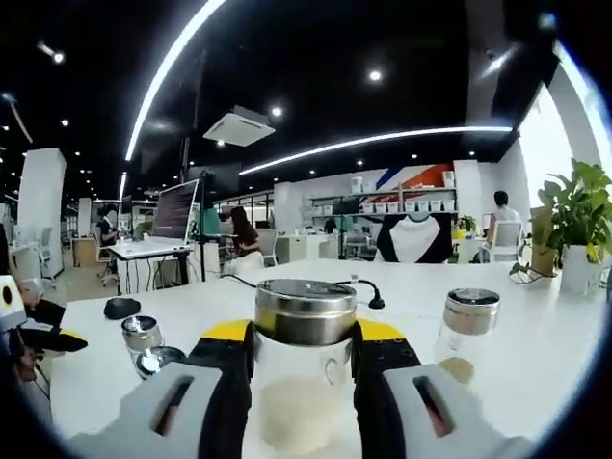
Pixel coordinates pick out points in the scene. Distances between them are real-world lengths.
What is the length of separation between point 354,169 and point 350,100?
8.945ft

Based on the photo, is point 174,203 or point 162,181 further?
point 162,181

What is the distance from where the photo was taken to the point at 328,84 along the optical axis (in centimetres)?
238.8

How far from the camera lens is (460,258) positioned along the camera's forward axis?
6.629 feet

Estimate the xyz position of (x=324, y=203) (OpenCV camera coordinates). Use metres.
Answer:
(0.521, -0.728, 5.757)

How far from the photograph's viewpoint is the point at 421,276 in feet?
2.083

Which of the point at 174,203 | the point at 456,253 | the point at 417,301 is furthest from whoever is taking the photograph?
the point at 456,253

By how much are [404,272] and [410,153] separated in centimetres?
495.0

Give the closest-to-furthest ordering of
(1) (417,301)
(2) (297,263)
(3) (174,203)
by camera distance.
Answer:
1. (1) (417,301)
2. (3) (174,203)
3. (2) (297,263)

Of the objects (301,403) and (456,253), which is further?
(456,253)

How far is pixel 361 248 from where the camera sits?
429.0 centimetres

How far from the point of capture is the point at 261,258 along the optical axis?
232.9 cm

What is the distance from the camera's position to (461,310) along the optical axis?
0.365 feet

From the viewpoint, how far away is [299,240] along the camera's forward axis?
3512mm

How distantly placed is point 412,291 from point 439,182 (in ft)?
15.487

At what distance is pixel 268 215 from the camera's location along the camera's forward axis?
5863mm

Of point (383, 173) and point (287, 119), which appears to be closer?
point (287, 119)

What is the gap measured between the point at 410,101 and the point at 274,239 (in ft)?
10.225

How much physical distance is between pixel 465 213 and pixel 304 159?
4.376 metres

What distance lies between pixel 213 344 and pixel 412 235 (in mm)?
1119

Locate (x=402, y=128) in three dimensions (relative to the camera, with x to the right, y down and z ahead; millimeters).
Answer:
(1984, -2068, 3475)

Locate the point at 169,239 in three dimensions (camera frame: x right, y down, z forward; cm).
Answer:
(-51.8, 3.8, 64.5)

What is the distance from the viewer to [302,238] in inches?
137.51
